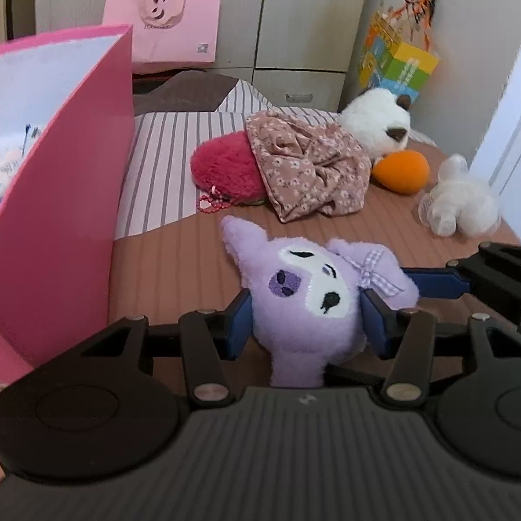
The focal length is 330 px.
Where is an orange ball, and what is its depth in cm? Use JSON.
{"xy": [402, 172], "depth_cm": 27.7}
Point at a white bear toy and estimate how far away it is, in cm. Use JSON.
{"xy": [461, 202], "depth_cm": 24.4}
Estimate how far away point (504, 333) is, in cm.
7.8
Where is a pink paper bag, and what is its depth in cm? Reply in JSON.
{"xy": [170, 12], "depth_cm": 66.0}
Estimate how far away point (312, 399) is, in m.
0.057
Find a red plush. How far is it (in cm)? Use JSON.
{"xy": [224, 162], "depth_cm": 22.4}
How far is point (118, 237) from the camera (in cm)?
19.4
